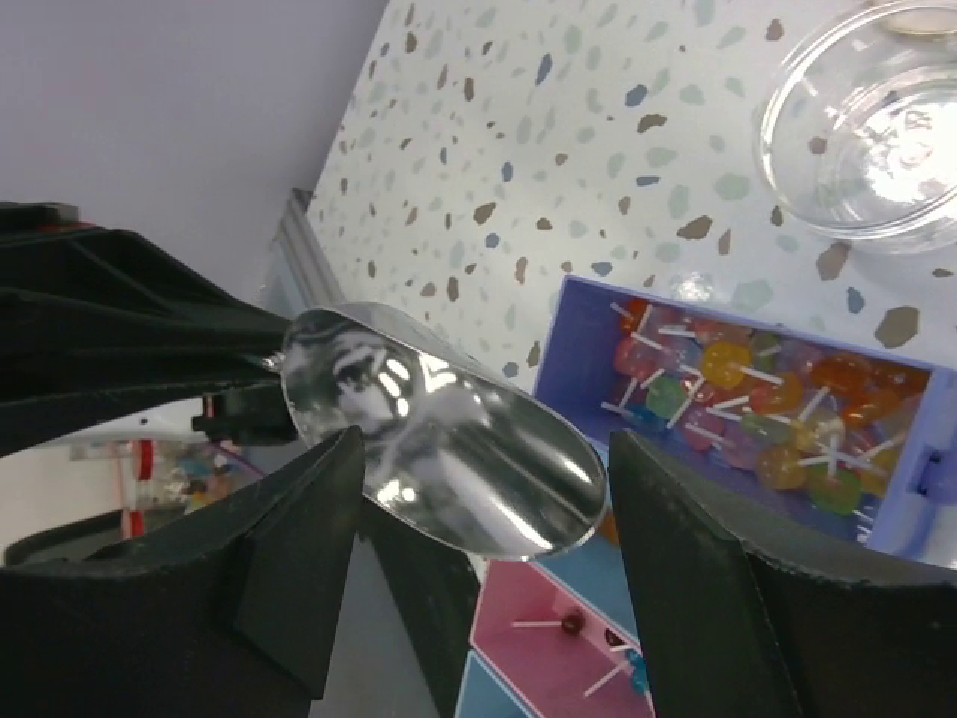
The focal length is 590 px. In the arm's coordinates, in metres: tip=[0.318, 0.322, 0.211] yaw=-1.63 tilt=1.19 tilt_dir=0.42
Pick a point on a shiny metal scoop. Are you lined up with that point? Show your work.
Shiny metal scoop: pixel (476, 464)
Spot straight below the gripper: (505, 438)
Error right in the image ≈ -0.010 m
Error up in the image ≈ -0.008 m
Image right, in the arm's axes = (cos(yaw), sin(yaw)) = (cos(-1.63), sin(-1.63)) = (-0.059, -0.998)
Image up, in the arm's axes = (-sin(yaw), cos(yaw)) = (0.998, -0.059)
Move = error right × image right + error up × image up = -0.010 × (-0.059, -0.998) + (-0.008) × (0.998, -0.059) = (-0.007, 0.010) m
Target = tip + move = (0.318, 0.322) + (-0.007, 0.010) = (0.311, 0.332) m
Distance to move = √((-0.007)² + 0.010²) = 0.012 m
Lined up (within 0.02 m)? 0.012 < 0.02, so yes
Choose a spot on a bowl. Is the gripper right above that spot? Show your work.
Bowl: pixel (859, 120)
Spot straight below the gripper: (505, 438)
Error right in the image ≈ 0.033 m
Error up in the image ≈ 0.138 m
Image right, in the arm's axes = (cos(yaw), sin(yaw)) = (cos(-1.63), sin(-1.63)) = (-0.059, -0.998)
Image up, in the arm's axes = (-sin(yaw), cos(yaw)) = (0.998, -0.059)
Move = error right × image right + error up × image up = 0.033 × (-0.059, -0.998) + 0.138 × (0.998, -0.059) = (0.136, -0.041) m
Target = tip + move = (0.318, 0.322) + (0.136, -0.041) = (0.454, 0.281) m
Distance to move = √(0.136² + (-0.041)²) = 0.142 m
Lined up (within 0.02 m)? 0.142 ≥ 0.02, so no
